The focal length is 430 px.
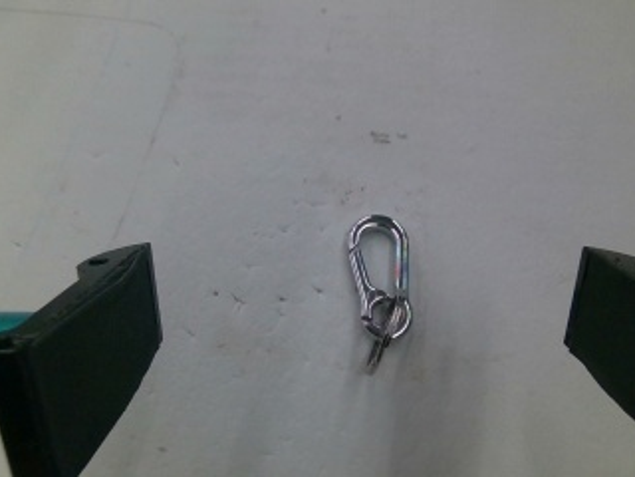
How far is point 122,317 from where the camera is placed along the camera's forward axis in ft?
0.256

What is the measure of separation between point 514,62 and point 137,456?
0.232 m

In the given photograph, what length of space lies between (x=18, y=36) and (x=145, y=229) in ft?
0.457

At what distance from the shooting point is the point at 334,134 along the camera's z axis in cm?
19.4

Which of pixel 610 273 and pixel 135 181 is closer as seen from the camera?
pixel 610 273

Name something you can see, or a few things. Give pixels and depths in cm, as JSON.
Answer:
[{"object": "flat carabiner", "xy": [380, 289], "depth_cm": 16.5}]

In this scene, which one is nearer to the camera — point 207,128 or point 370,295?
point 370,295

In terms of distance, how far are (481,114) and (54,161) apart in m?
0.194

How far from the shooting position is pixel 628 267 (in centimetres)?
8.2

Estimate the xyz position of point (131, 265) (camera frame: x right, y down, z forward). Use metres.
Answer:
(-0.036, 0.005, 0.084)

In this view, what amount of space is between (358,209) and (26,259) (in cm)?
13.7

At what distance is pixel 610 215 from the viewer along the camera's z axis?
0.175 meters

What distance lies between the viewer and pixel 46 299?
168mm

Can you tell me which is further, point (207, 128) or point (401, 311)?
point (207, 128)

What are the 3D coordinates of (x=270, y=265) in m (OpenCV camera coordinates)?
(-0.018, 0.011, 0.171)

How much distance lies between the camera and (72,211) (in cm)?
18.2

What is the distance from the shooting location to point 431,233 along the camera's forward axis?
0.174 m

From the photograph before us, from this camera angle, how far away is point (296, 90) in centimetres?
20.4
